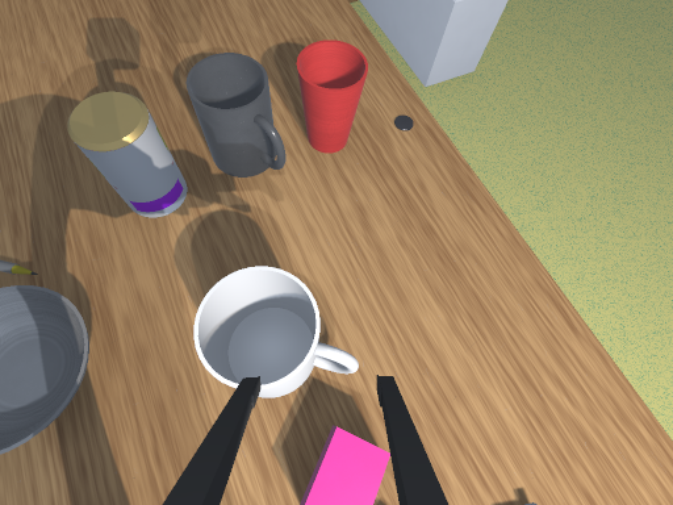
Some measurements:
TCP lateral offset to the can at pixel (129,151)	Left by 6.7 inches
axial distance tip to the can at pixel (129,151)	7.0 inches
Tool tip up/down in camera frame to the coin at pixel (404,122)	Up
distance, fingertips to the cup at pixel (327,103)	11.9 inches
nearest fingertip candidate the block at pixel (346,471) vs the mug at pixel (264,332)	The block
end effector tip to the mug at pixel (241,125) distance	11.3 inches
